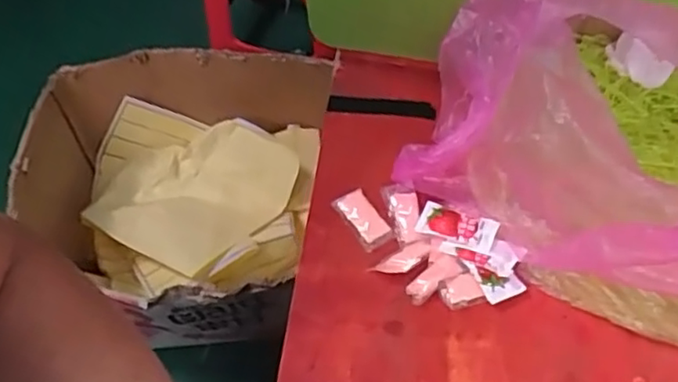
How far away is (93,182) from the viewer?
125.9cm

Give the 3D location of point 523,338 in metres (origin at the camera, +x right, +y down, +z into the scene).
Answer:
(0.124, 0.100, 0.405)

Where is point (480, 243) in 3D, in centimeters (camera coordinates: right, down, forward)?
(10.0, 3.7, 43.2)

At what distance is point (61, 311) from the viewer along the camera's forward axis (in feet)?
1.156

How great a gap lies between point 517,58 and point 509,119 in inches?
1.55

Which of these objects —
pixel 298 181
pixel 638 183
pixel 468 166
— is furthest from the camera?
pixel 298 181

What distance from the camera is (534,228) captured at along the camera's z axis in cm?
42.3

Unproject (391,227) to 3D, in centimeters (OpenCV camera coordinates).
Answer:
(4.0, 2.7, 46.2)

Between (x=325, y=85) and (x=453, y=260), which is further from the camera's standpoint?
(x=325, y=85)

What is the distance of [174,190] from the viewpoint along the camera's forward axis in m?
1.200

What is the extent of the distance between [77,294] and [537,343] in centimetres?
27.6

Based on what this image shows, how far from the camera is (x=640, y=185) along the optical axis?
0.355 meters

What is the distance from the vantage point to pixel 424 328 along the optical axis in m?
0.414

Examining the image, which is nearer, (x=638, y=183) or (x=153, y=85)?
(x=638, y=183)

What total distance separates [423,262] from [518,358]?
0.092m

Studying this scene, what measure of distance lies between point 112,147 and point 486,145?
3.296 ft

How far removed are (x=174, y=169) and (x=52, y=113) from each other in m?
0.204

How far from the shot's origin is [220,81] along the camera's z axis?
1.228 m

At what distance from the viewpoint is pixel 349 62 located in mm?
569

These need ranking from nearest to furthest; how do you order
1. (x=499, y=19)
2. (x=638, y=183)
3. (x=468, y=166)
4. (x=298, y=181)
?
(x=638, y=183)
(x=499, y=19)
(x=468, y=166)
(x=298, y=181)

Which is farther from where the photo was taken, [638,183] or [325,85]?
[325,85]

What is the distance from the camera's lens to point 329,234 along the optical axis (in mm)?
468

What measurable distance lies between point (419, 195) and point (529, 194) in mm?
86
